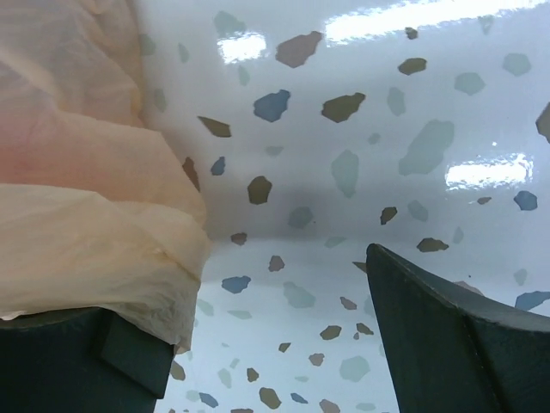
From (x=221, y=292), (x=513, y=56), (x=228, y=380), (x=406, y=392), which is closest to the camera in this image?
(x=406, y=392)

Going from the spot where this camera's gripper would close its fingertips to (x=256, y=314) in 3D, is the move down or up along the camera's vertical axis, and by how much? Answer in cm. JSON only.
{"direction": "down", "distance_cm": 4.3}

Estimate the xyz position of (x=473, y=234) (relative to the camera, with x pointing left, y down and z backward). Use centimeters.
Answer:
(-8.6, 1.0, -15.0)

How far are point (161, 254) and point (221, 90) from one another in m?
0.082

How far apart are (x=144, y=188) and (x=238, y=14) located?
89 mm

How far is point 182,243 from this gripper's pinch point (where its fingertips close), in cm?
4.1

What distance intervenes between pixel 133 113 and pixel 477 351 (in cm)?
17.1

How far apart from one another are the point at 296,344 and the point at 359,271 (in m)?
0.064

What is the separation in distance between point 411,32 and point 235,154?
0.092 meters

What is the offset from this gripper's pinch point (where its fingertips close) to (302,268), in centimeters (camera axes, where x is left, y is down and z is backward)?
(-1.2, 1.2, -3.2)

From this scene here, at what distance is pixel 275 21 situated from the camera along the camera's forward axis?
14.1 cm

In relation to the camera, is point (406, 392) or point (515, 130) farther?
point (515, 130)

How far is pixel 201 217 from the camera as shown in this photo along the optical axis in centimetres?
18.0

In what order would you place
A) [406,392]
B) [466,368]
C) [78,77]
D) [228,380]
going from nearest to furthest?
[466,368], [406,392], [78,77], [228,380]

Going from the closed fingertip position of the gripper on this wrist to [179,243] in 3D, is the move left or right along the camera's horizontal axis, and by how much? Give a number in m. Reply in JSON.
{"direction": "left", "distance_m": 0.040}

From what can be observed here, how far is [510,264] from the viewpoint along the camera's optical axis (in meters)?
0.151

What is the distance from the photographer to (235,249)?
0.188m

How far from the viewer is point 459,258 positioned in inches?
6.14

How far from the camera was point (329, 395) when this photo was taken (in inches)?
8.21

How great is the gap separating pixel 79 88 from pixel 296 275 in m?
0.139

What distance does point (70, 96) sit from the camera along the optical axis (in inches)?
5.99

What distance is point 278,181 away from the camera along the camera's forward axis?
0.547ft

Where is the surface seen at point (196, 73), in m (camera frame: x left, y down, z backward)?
(0.040, -0.065, -0.159)

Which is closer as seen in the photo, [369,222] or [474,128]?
[474,128]

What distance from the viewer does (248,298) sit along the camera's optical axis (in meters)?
0.198

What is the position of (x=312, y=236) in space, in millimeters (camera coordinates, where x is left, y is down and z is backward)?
(-15, 12, -173)

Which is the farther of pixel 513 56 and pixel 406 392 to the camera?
pixel 513 56
